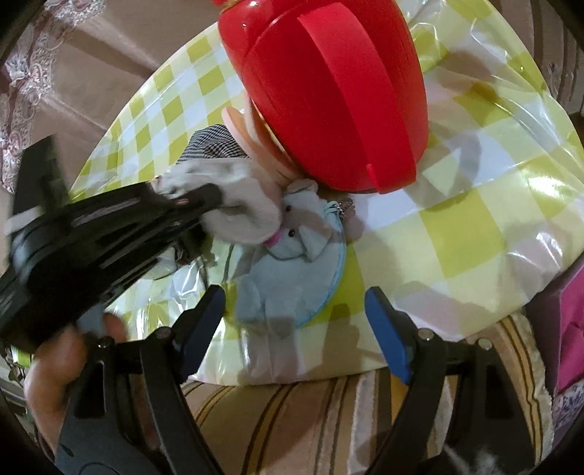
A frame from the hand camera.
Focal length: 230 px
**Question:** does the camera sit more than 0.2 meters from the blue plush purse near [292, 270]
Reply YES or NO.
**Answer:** NO

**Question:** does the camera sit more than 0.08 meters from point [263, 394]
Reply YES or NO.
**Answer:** YES

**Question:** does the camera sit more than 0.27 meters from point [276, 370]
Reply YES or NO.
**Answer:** NO

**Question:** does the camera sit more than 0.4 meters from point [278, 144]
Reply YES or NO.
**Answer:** NO

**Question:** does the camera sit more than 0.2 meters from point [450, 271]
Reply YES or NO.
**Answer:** NO

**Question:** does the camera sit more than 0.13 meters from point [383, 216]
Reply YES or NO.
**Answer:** YES

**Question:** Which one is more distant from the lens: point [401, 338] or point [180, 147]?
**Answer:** point [180, 147]

